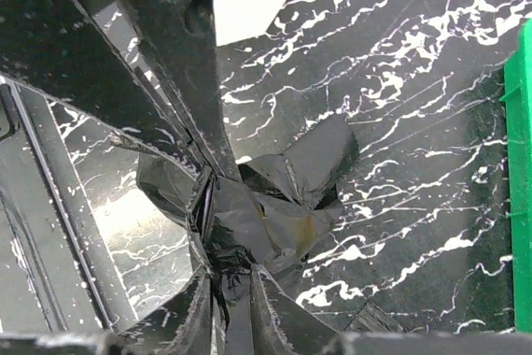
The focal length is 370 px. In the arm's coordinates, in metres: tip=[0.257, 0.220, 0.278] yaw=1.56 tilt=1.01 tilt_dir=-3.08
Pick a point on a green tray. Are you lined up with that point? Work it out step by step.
Green tray: at (518, 67)
Spot straight below the gripper: (233, 273)
Gap right in the picture ≈ 0.260 m
Gap up in the picture ≈ 0.202 m
Picture right, in the arm's axes = (cos(yaw), sin(yaw)) = (cos(1.56), sin(1.56)) = (0.011, 1.000)
Picture up, in the arm's axes = (-sin(yaw), cos(yaw)) = (-1.000, 0.011)
Move = gap right · picture right + gap up · picture up = 0.260 · (0.011, 1.000) + 0.202 · (-1.000, 0.011) = (-0.199, 0.262) m
Target = tip + move = (0.257, 0.220) + (-0.199, 0.262) = (0.058, 0.482) m
Distance to move = √((-0.199)² + 0.262²) = 0.329 m
Lined up (within 0.02 m)? 0.329 ≥ 0.02, so no
